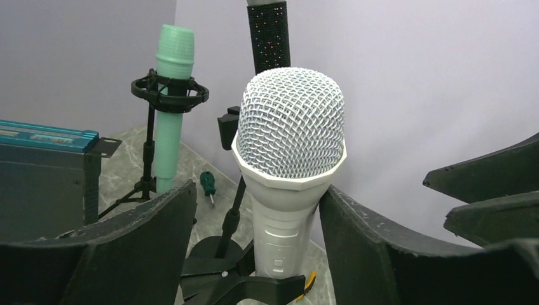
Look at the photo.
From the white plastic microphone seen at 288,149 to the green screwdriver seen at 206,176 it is 22.6 inches.
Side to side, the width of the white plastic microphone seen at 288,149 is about 1.5 inches.
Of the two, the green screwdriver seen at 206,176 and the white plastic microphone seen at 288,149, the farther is the green screwdriver.
